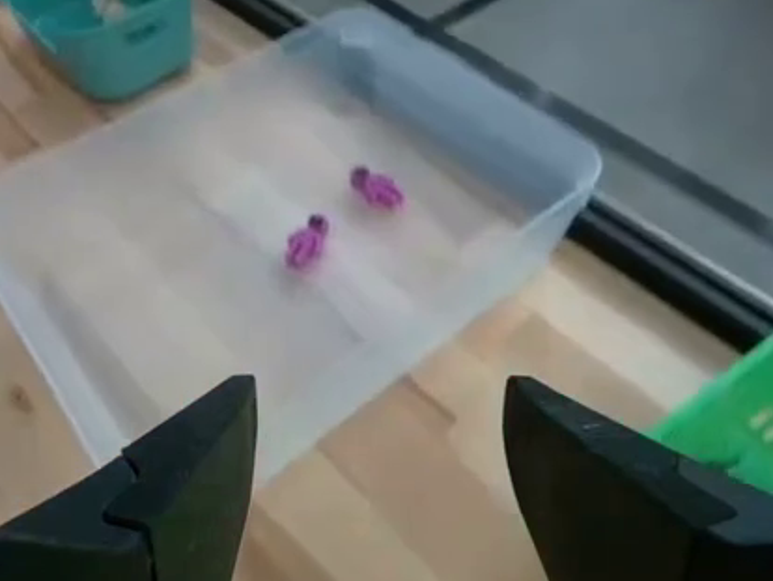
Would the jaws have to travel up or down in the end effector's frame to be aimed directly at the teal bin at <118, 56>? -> Shift up.
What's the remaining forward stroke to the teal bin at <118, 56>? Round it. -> Looks like 33 centimeters.
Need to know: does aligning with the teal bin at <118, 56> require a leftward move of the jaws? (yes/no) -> yes
